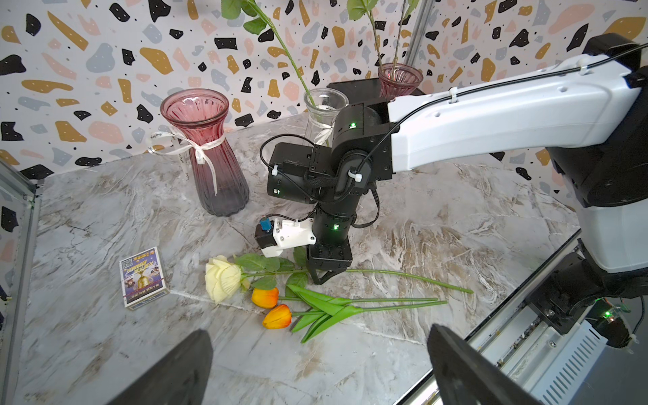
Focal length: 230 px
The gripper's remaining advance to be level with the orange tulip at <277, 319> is 18.1 cm.
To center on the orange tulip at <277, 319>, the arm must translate left.
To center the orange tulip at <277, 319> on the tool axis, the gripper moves 6.5 cm to the left and 21.2 cm down.
